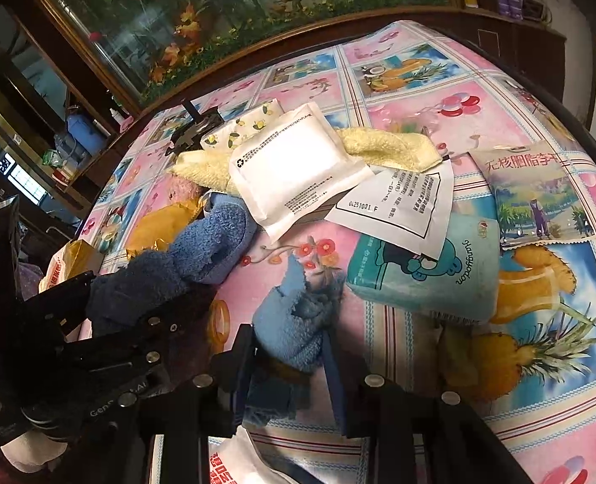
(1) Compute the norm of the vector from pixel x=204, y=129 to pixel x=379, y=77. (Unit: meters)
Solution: around 0.220 m
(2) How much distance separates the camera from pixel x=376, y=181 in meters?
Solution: around 0.133 m
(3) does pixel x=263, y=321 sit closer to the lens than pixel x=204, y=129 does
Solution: yep
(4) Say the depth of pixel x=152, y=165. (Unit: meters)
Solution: around 0.388 m
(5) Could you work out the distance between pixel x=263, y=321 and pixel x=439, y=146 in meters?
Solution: around 0.173 m
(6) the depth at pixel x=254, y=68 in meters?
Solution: around 0.491 m
